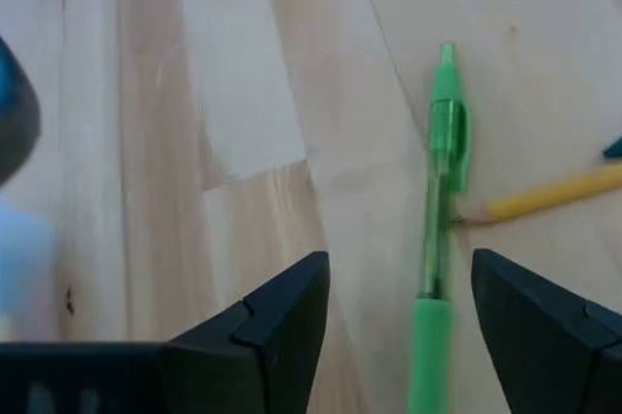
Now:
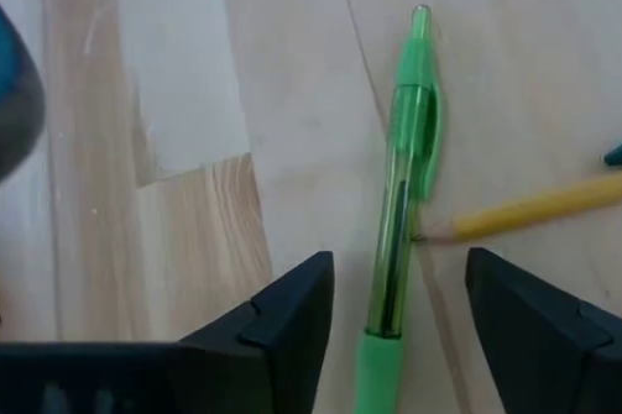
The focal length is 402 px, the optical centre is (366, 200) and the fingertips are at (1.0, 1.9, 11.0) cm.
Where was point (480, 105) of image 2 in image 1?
[501, 115]
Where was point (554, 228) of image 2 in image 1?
[569, 210]
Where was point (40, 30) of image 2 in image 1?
[115, 66]
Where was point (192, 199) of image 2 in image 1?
[254, 199]
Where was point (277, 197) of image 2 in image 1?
[332, 194]
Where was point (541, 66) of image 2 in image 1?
[546, 85]
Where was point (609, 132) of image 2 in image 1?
[603, 132]
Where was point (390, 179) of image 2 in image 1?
[431, 175]
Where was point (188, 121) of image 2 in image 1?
[250, 135]
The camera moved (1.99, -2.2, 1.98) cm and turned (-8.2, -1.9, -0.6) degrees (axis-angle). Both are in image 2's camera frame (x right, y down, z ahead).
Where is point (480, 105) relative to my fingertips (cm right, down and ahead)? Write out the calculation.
In image 1: (501, 115)
Lens distortion: small
Without the rotation = (501, 115) rotated by (8.2, 1.9, 0.6) degrees = (523, 53)
Parallax in y = 53 − 105 = -52 px
Pixels from centre = 53 − 200 = -147 px
Depth = (focal length × move down − pixels from centre × move ahead) / parallax = (402 × (-2.2) − (-147) × 1.98) / (-52) = (-884.4 − (-291.06)) / (-52) = -593.34 / (-52) = 11.4 cm
Right of the camera = (x − centre x) × depth / focal length = (480 − 366) × 11.4 / 402 = 3.2 cm
Down from the camera = (y − centre y) × depth / focal length = (105 − 200) × 11.4 / 402 = -2.7 cm
From the fingertips = (right, down, depth) − fingertips = (3.2, -2.7, 11.4) − (1.0, 1.9, 11.0) = (2.2, -4.6, 0.4) cm
Would closing now pinch that exact spot? no
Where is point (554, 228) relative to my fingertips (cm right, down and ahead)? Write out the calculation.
In image 1: (569, 210)
Lens distortion: small
Without the rotation = (569, 210) rotated by (8.2, 1.9, 0.6) degrees = (588, 154)
Parallax in y = 154 − 228 = -74 px
Pixels from centre = 154 − 200 = -46 px
Depth = (focal length × move down − pixels from centre × move ahead) / parallax = (402 × (-2.2) − (-46) × 1.98) / (-74) = (-884.4 − (-91.08)) / (-74) = -793.32 / (-74) = 10.7 cm
Right of the camera = (x − centre x) × depth / focal length = (554 − 366) × 10.7 / 402 = 5.0 cm
Down from the camera = (y − centre y) × depth / focal length = (228 − 200) × 10.7 / 402 = 0.7 cm
From the fingertips = (right, down, depth) − fingertips = (5.0, 0.7, 10.7) − (1.0, 1.9, 11.0) = (4.0, -1.2, -0.3) cm
Would closing now pinch that exact spot? maybe
